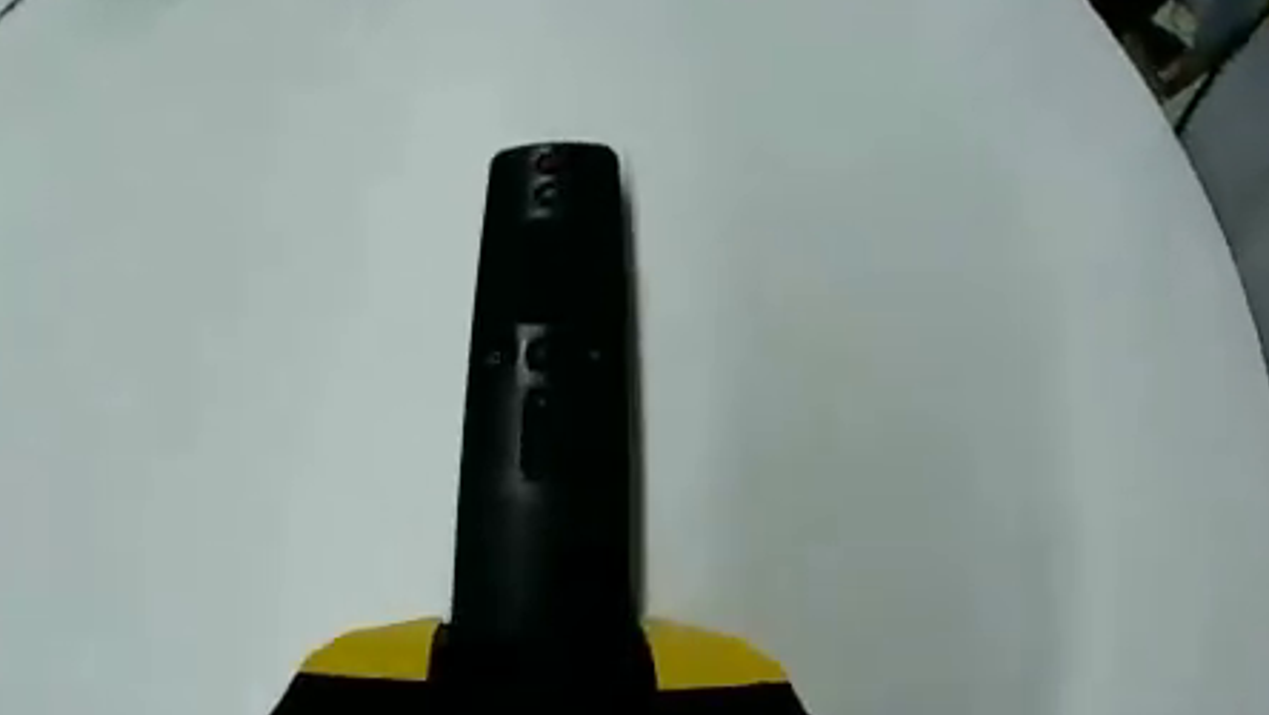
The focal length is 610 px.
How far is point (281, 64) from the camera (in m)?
0.23
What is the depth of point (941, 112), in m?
0.18
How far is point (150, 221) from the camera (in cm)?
19.5
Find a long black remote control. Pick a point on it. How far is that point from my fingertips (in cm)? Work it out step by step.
Where the fingertips would meet: at (536, 553), depth ≈ 12.4 cm
Long black remote control: at (538, 644), depth ≈ 10.3 cm
Forward = object depth - fingertip depth = 10.3 - 12.4 = -2.1 cm
Right of the fingertips ≈ 0.1 cm
Down from the fingertips ≈ 1.1 cm
Distance = √(forward² + right² + down²) = √((-2.1)² + 0.1² + 1.1²) = 2.4 cm
